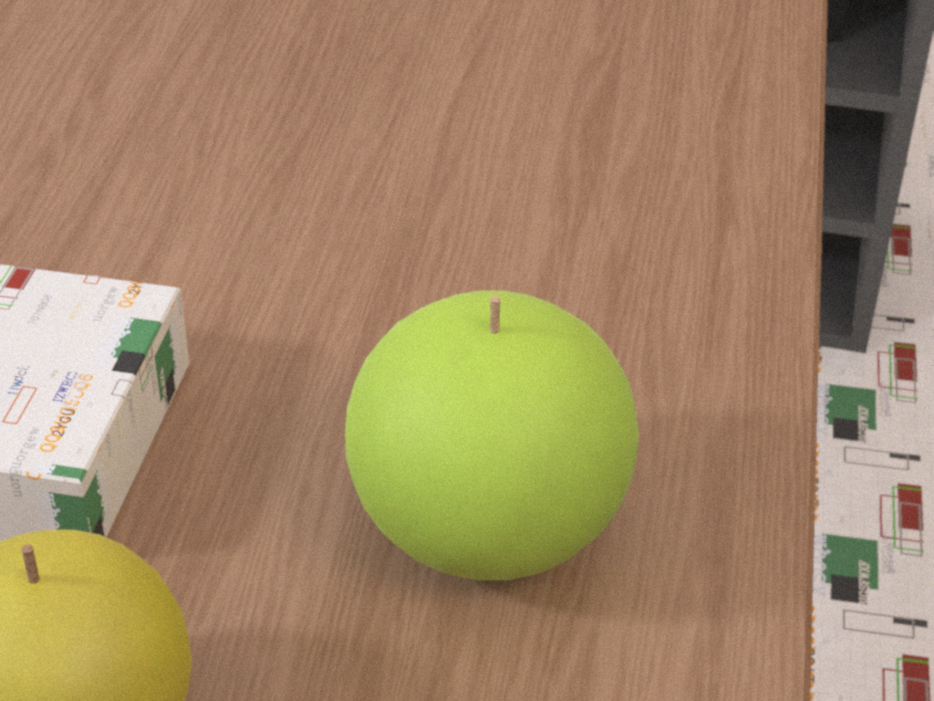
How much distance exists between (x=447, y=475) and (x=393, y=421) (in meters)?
0.020

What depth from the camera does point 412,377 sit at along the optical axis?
1.434 feet

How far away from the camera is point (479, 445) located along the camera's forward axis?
1.400 feet

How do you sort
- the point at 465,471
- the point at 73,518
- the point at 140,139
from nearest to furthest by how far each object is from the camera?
1. the point at 465,471
2. the point at 73,518
3. the point at 140,139

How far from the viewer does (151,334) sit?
0.503 m

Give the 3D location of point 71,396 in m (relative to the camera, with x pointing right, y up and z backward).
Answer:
(-0.109, -0.013, -0.482)

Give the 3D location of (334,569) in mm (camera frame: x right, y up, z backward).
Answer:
(-36, -59, -476)

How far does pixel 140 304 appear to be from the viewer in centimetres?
51.3

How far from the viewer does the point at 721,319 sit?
1.838 ft

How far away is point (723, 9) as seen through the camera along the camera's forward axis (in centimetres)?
71.2

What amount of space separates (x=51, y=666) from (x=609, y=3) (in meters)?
0.421

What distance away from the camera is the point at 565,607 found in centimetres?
46.7

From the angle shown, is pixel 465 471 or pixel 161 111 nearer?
pixel 465 471

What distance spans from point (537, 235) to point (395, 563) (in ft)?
0.514

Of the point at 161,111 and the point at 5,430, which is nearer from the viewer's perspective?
the point at 5,430

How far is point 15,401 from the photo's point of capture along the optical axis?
0.480 metres

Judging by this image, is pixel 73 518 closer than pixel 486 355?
No

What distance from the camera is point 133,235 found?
59.0 centimetres

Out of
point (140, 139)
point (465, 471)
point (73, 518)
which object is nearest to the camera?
point (465, 471)

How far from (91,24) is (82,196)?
0.119m

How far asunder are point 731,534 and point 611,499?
0.056m

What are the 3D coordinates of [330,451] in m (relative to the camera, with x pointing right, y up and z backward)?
(-0.040, -0.029, -0.511)

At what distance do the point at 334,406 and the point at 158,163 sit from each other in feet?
0.477
